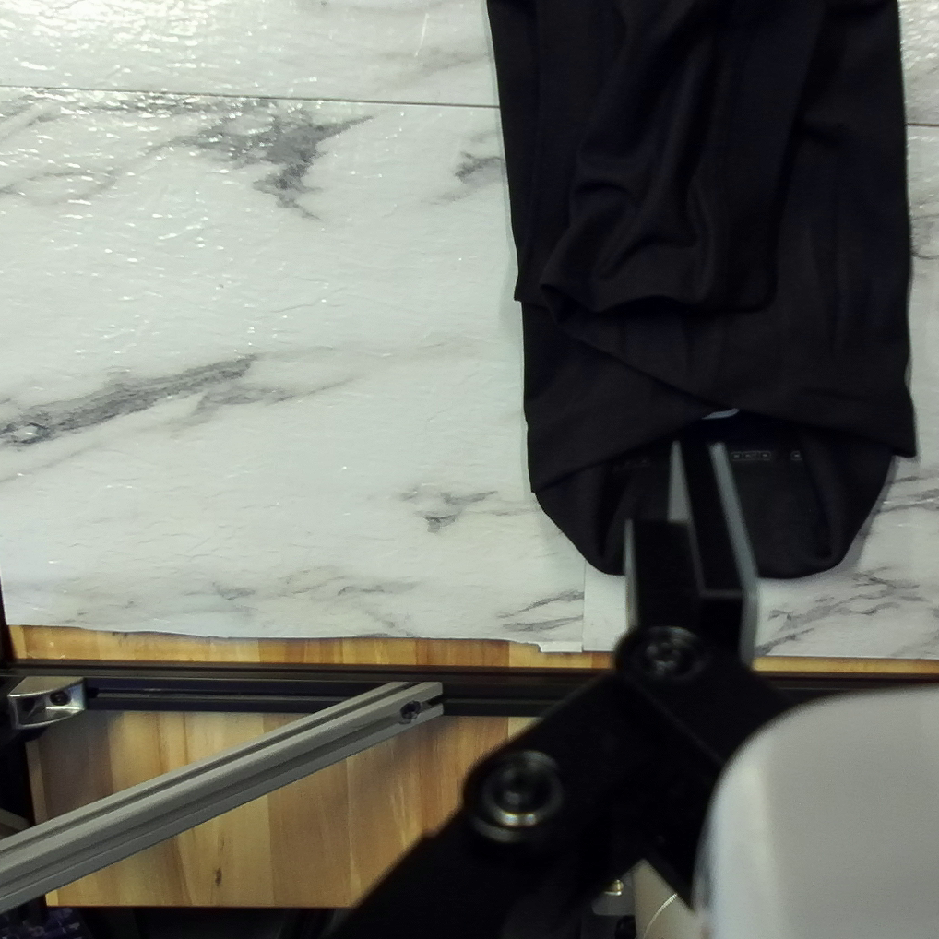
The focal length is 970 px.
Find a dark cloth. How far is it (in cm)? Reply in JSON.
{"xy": [698, 73], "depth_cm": 41.4}
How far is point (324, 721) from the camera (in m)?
0.48
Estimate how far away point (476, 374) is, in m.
0.49
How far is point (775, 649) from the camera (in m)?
0.53
